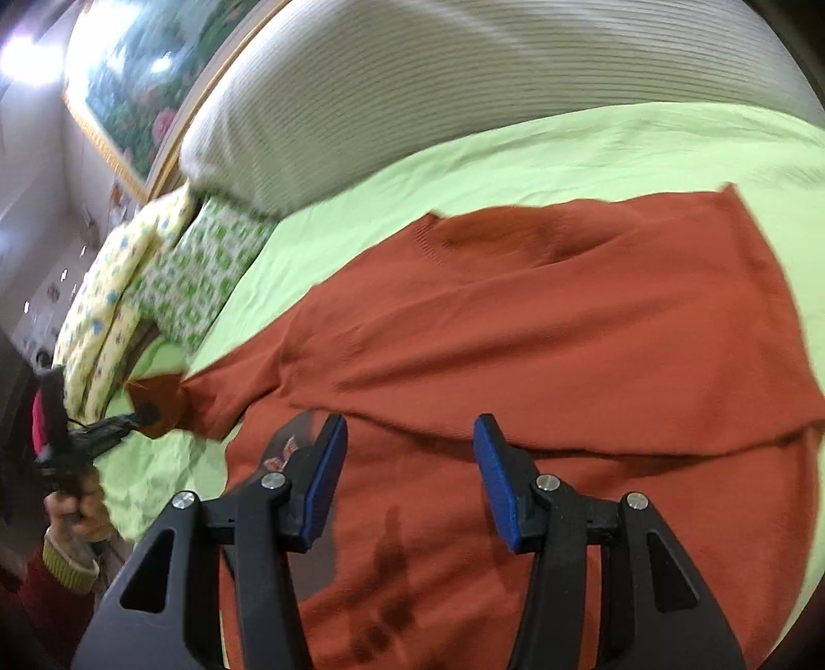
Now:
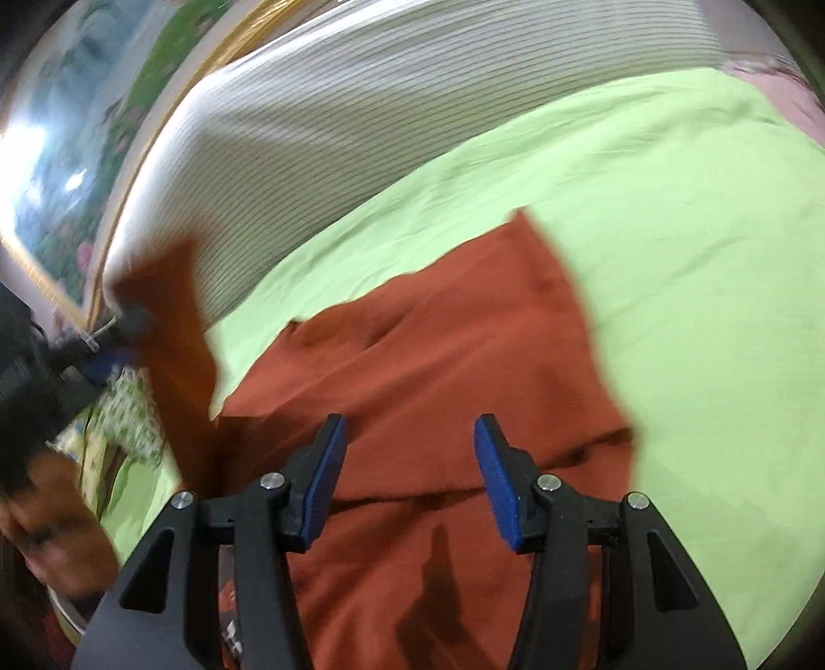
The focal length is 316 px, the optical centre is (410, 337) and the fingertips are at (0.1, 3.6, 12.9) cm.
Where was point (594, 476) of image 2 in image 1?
[791, 464]
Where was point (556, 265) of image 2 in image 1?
[766, 248]
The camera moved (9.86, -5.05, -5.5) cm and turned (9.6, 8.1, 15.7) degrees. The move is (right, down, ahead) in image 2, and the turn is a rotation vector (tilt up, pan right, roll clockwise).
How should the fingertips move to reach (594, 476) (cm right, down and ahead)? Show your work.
In image 1: (791, 464)
Lens distortion: too large to triangulate
Estimated depth ≈ 11.8 cm
Right of the camera ≈ 8.6 cm
Down from the camera ≈ 6.5 cm
Offset = (right, down, depth) - fingertips = (8.6, 6.5, 11.8) - (0.1, 3.6, 12.9) = (8.5, 2.9, -1.1) cm
Between the fingers? no
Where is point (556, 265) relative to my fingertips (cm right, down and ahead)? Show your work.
In image 1: (766, 248)
Lens distortion: too large to triangulate
Estimated depth ≈ 19.3 cm
Right of the camera ≈ 9.9 cm
Down from the camera ≈ -4.9 cm
Offset = (right, down, depth) - fingertips = (9.9, -4.9, 19.3) - (0.1, 3.6, 12.9) = (9.8, -8.5, 6.4) cm
Between the fingers? no
